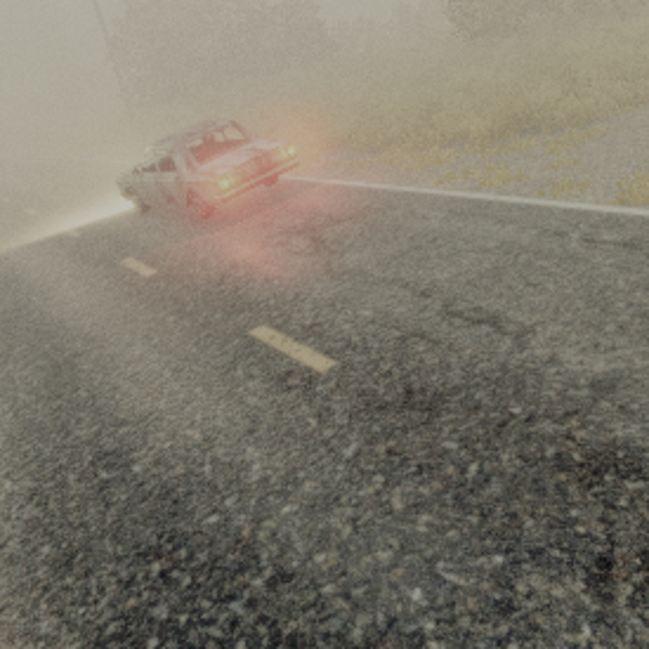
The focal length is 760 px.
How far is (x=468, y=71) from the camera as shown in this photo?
56.3ft

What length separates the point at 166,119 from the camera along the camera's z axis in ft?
101

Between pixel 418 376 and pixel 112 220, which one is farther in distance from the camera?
pixel 112 220

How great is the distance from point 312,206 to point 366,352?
5343mm

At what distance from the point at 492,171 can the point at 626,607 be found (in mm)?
7873

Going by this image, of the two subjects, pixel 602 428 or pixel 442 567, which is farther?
pixel 602 428

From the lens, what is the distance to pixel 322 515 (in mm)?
5035

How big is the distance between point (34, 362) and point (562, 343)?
6296 millimetres

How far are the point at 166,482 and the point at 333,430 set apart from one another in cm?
131

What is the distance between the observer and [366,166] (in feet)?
44.0

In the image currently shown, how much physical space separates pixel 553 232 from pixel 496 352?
2384 mm

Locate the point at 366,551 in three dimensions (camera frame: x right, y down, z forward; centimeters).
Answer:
(23, 120, 464)

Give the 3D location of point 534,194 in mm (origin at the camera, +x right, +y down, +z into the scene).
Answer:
(2630, -1680, 9442)

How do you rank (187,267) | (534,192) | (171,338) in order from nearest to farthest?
(171,338), (534,192), (187,267)

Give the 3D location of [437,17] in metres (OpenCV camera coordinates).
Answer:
(4.78, -12.88, 29.85)

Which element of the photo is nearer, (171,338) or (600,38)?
(171,338)

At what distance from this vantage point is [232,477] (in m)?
5.72

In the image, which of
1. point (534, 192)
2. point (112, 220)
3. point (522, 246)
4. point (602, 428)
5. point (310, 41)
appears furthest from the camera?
point (310, 41)

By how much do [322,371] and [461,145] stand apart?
24.8 ft

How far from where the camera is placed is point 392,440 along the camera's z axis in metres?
5.46

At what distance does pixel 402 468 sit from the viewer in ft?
16.9

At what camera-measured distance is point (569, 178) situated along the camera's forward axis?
9.09 metres
